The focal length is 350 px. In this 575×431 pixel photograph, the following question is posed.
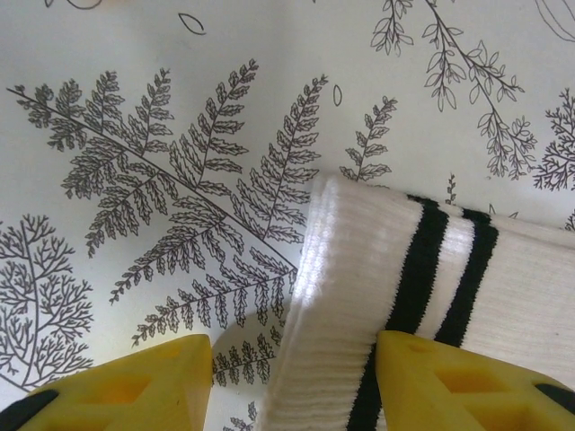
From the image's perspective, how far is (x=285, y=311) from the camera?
0.316 ft

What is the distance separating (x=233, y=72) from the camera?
3.35 inches

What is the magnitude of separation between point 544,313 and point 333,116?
0.275 ft

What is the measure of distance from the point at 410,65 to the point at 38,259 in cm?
10.6

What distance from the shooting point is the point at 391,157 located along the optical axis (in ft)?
0.315

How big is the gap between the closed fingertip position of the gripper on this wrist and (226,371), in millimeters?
20

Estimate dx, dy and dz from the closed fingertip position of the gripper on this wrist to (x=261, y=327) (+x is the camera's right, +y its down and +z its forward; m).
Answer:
(-0.009, -0.005, 0.002)

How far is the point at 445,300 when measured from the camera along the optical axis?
9.4 cm

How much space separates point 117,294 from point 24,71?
55 millimetres

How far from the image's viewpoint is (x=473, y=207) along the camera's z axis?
103 millimetres

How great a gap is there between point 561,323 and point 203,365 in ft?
0.344

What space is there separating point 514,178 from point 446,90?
3.5 centimetres

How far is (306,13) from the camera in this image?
86mm

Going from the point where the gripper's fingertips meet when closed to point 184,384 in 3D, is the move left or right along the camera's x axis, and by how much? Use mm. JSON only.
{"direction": "left", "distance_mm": 23}

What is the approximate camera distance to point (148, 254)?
8.7 cm

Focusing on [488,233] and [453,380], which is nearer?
[453,380]

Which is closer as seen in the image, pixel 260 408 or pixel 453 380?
pixel 453 380

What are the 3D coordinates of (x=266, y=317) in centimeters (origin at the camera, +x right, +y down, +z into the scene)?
(-0.6, 2.8, 9.6)

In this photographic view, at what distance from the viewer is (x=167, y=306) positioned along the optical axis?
9.0 cm

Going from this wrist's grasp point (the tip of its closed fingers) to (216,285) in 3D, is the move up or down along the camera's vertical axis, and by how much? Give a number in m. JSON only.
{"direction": "up", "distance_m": 0.017}

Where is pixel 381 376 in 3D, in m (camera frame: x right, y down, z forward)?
(0.023, 0.042, 0.090)

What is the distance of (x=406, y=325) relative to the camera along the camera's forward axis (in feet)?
0.303

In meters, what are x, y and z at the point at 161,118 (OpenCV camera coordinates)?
(-0.031, -0.023, 0.083)
